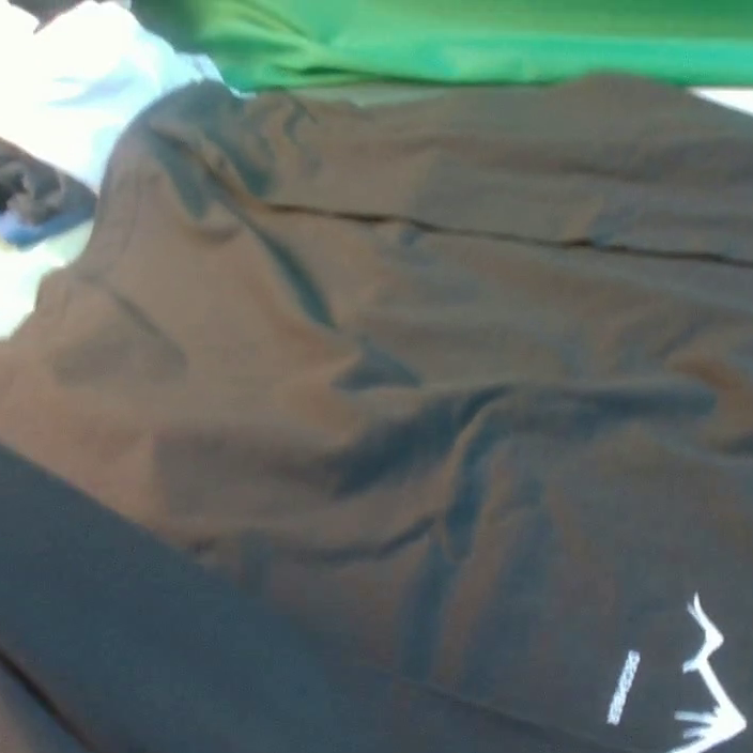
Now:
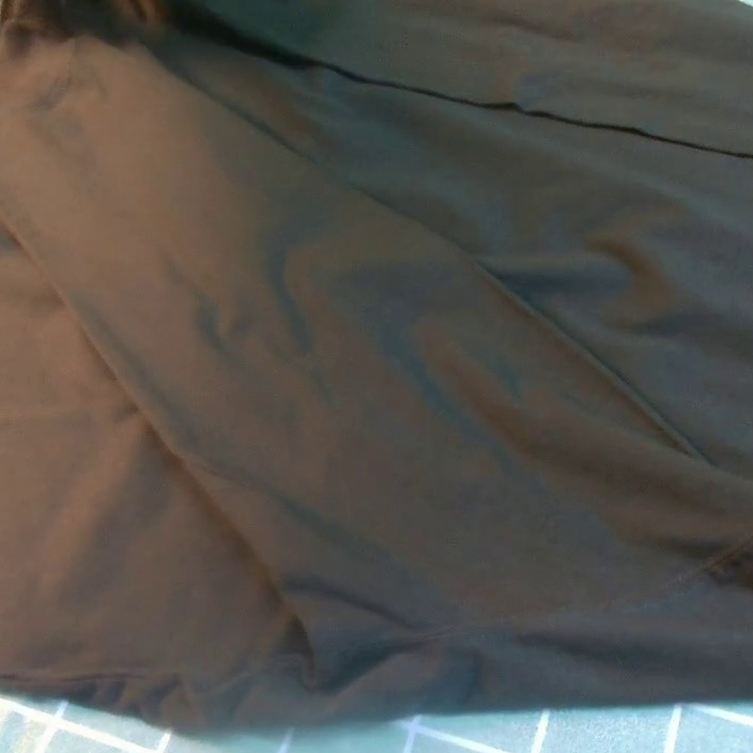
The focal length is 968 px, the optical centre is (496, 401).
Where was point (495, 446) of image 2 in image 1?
[581, 576]
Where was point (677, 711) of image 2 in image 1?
out of view
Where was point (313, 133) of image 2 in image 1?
[391, 279]
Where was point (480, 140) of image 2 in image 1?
[556, 275]
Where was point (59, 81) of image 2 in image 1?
[152, 250]
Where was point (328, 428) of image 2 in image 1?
[401, 562]
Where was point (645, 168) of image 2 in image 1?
[727, 292]
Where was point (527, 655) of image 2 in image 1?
out of view
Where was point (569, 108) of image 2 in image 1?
[645, 241]
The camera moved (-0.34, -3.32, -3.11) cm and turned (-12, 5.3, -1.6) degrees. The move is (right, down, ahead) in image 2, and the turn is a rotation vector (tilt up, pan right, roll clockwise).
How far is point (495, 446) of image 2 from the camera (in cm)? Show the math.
In image 1: (581, 576)
Lens distortion: small
Without the rotation = (581, 576) rotated by (12, -5.3, 1.6) degrees = (488, 372)
Disparity in y = 372 - 446 = -74 px
Pixels from centre = 372 - 401 = -29 px
Depth = (focal length * move down - pixels from centre * move ahead) / disparity = (968 * (-3.32) - (-29) * (-3.11)) / (-74) = (-3213.76 - 90.19) / (-74) = -3303.95 / (-74) = 44.6 cm
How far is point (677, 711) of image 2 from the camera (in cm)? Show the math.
In image 1: out of view, so can't triangulate
Depth: about 38.0 cm
